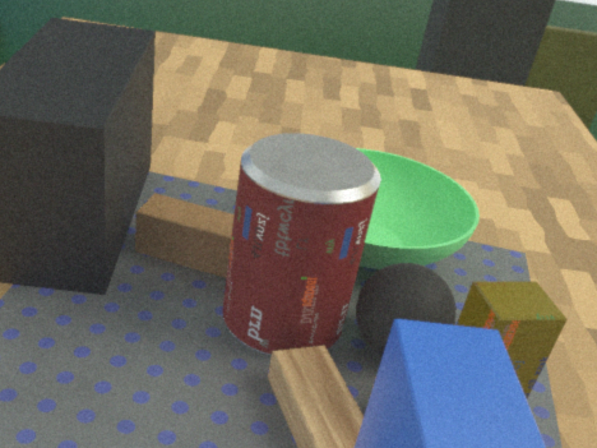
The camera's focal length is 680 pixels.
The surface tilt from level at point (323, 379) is 0°.
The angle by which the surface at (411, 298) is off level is 38°.
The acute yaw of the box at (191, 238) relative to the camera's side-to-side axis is 15°.
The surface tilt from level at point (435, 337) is 0°.
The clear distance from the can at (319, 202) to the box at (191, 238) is 0.7 cm.
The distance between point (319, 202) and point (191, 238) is 13.3 cm.
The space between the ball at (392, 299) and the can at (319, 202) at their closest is 0.4 cm.
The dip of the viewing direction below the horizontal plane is 30°.
